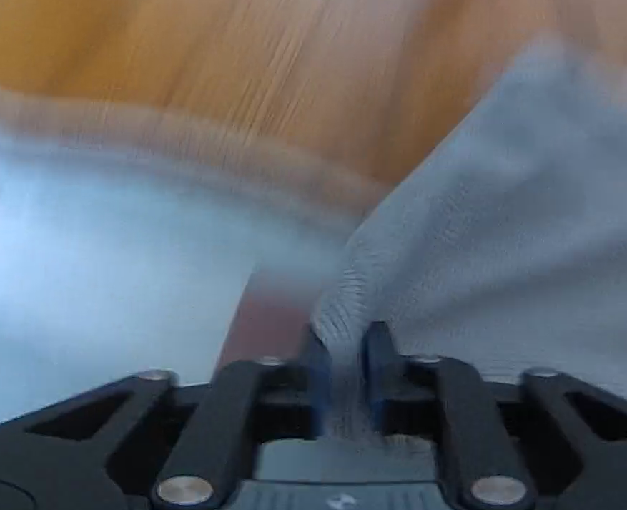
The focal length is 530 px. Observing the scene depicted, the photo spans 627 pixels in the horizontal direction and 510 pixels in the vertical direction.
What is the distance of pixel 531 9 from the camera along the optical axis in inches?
12.35

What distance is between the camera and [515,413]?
0.295ft

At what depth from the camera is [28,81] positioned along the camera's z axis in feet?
0.734

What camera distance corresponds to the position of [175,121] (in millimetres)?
219

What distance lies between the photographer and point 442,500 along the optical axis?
0.064 metres

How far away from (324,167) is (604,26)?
27.0 centimetres

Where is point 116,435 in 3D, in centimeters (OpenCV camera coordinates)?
(-3.1, 2.9, 7.7)

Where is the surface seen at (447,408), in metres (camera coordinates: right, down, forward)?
(0.023, 0.026, 0.087)

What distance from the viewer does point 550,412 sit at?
79mm

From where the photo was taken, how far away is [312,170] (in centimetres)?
21.3

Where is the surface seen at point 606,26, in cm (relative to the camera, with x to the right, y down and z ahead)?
(21.5, -16.9, 32.4)

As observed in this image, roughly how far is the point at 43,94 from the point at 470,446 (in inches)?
9.24

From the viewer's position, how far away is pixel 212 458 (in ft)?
0.237

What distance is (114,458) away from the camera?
0.072 meters
